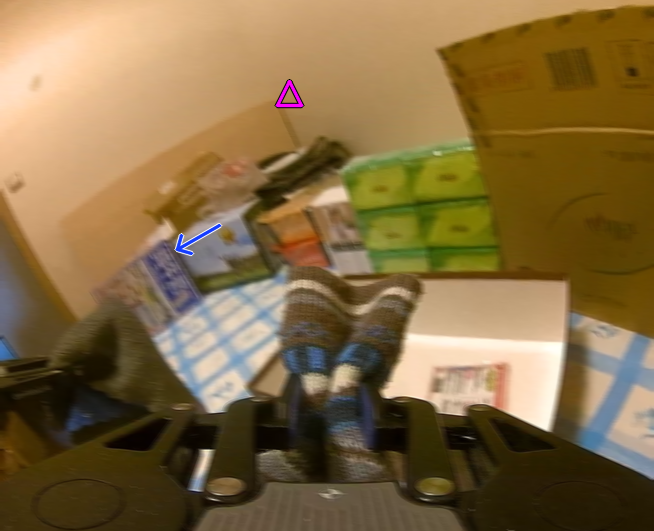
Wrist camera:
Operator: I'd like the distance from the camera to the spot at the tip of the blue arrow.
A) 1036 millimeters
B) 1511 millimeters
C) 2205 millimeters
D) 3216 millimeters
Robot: A
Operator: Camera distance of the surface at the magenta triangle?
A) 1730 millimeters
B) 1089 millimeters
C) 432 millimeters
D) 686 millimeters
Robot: A
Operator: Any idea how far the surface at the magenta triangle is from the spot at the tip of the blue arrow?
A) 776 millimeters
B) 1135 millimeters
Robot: B
